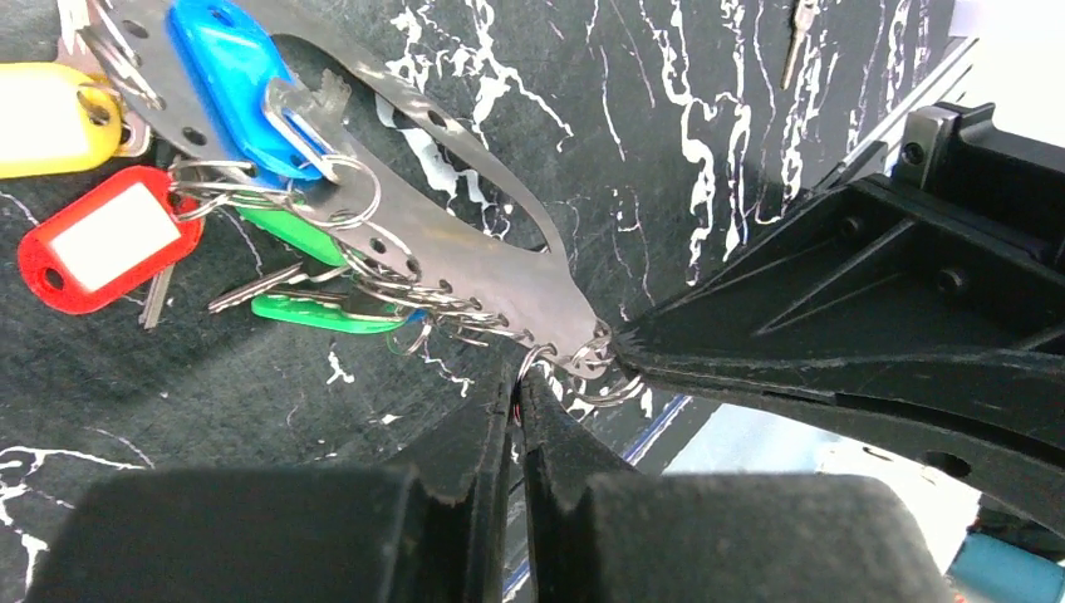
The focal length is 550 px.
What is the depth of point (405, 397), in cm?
22.3
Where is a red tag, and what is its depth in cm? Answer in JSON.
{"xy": [112, 239], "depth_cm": 13.0}
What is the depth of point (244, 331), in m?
0.170
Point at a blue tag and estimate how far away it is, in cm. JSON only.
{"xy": [231, 55], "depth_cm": 11.3}
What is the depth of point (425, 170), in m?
0.192
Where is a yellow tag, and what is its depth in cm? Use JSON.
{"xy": [57, 138], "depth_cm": 12.2}
